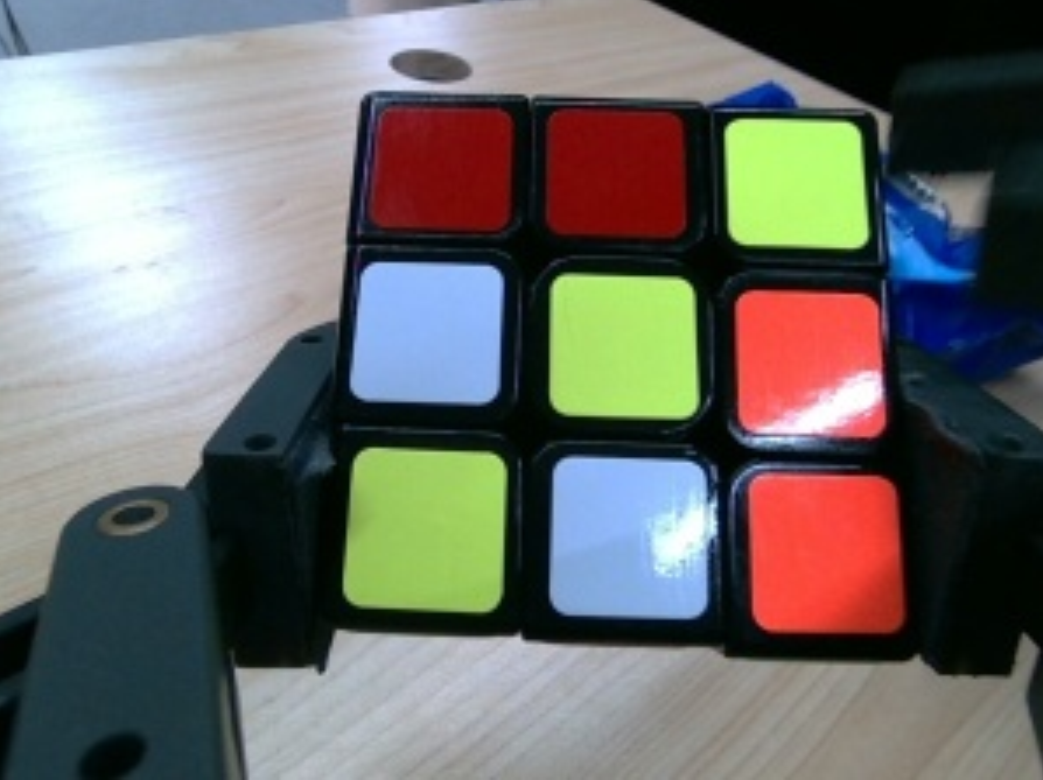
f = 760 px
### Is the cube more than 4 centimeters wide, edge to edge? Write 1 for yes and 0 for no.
0

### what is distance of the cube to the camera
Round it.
Around 9 centimeters

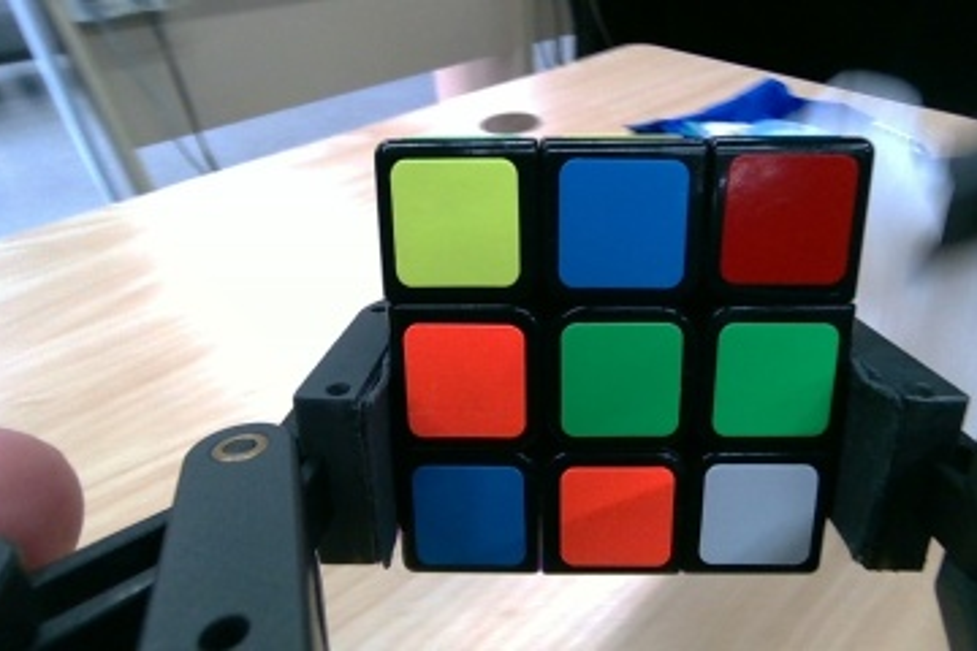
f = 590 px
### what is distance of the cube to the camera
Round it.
Around 8 centimeters

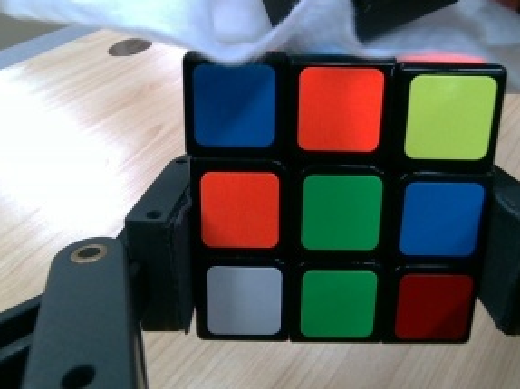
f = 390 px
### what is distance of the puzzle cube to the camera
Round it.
Around 8 centimeters

